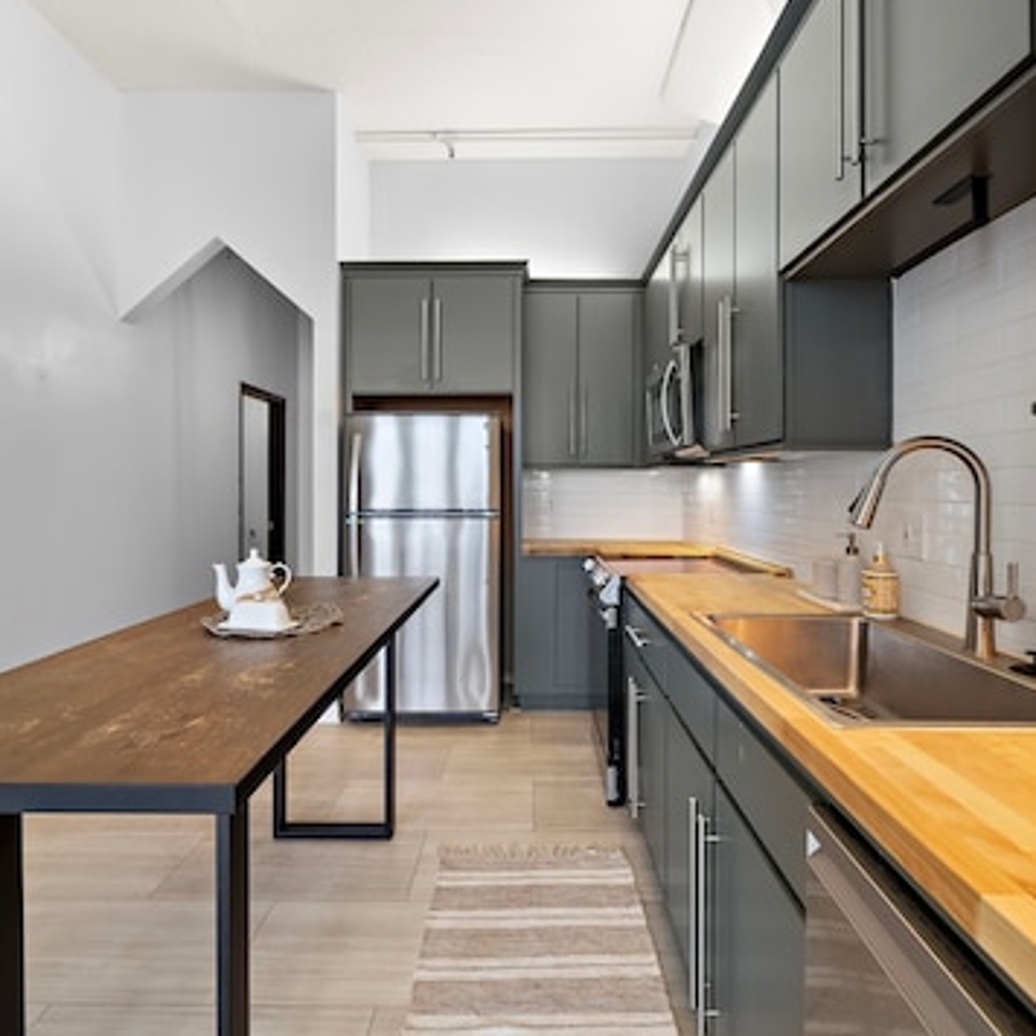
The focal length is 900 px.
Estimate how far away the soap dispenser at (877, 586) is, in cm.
231.6
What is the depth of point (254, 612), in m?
2.166
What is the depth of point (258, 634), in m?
2.143
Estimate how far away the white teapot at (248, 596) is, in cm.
223.6
